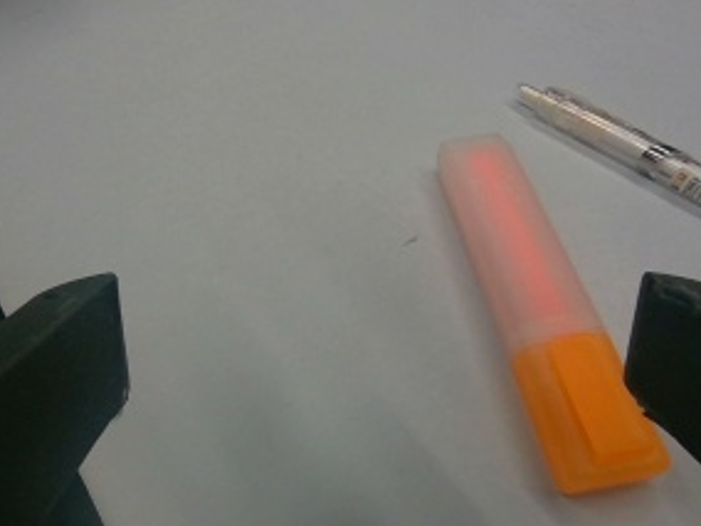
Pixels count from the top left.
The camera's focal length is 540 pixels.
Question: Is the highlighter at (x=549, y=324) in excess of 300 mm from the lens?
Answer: no

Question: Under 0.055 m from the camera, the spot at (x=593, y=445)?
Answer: no

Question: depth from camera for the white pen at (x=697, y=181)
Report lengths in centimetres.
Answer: around 18.5 cm

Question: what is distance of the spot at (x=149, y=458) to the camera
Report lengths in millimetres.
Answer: around 145 mm

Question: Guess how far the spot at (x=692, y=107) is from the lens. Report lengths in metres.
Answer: around 0.215 m

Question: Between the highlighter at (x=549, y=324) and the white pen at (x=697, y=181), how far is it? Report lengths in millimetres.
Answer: around 85 mm

